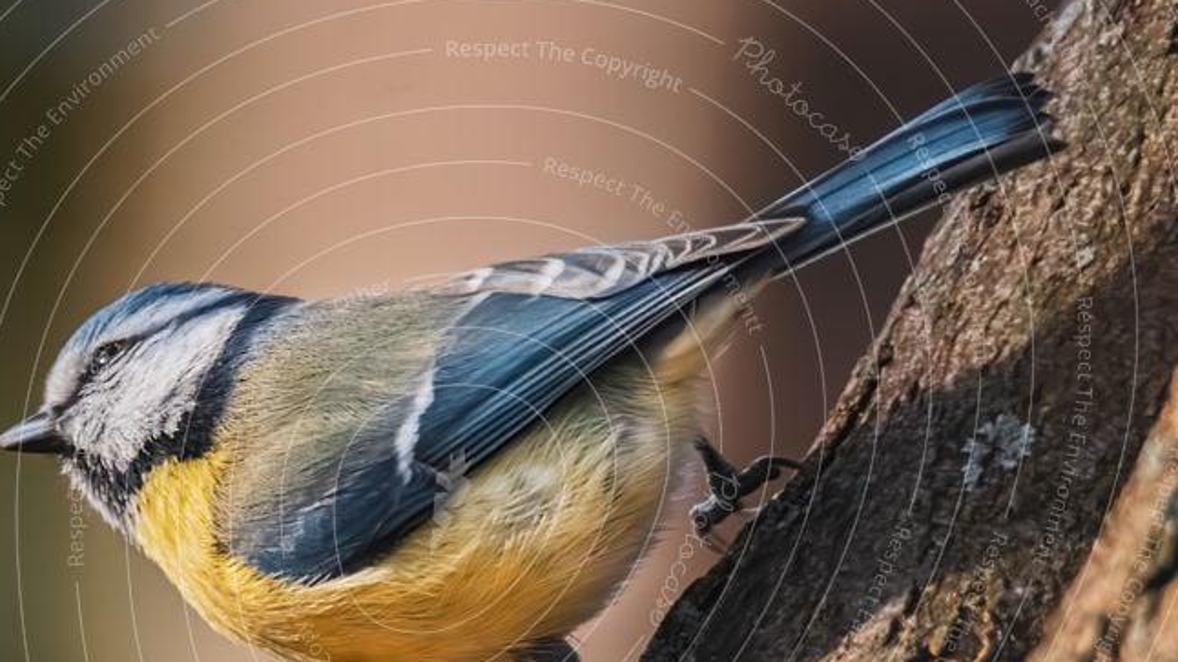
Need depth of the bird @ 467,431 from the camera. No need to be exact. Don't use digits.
Eight inches

